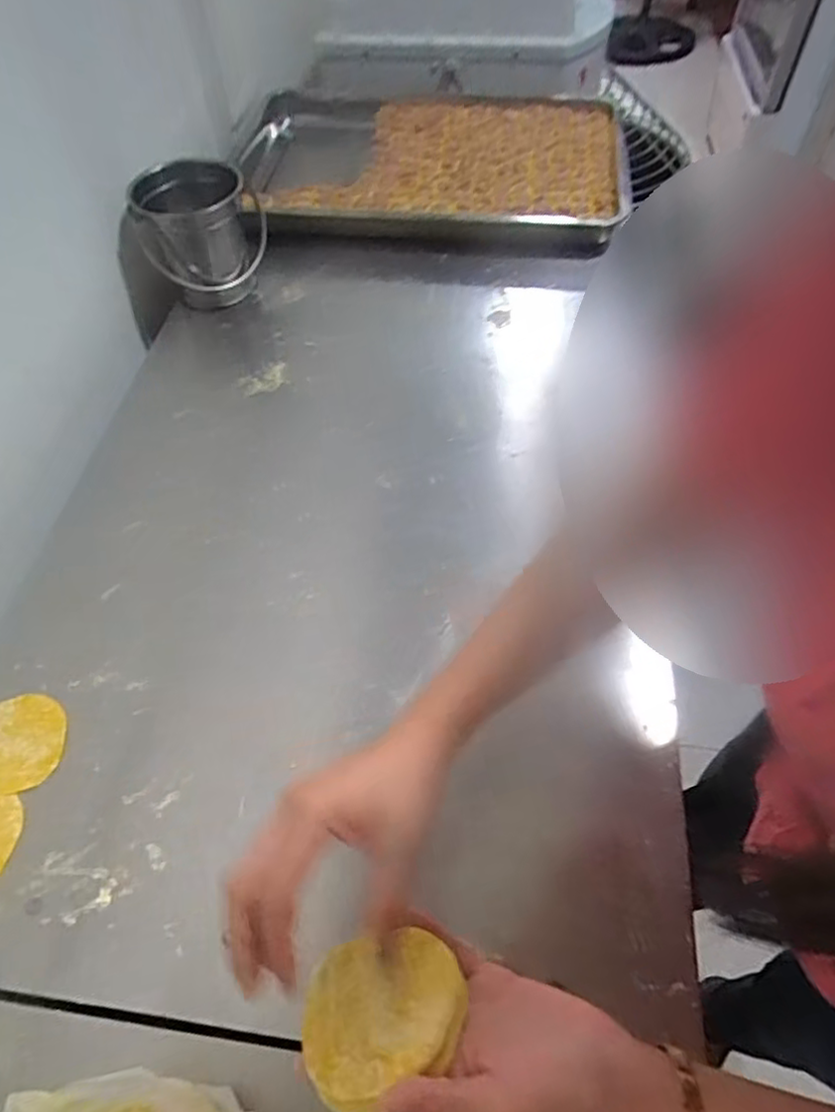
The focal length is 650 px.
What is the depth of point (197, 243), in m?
0.77
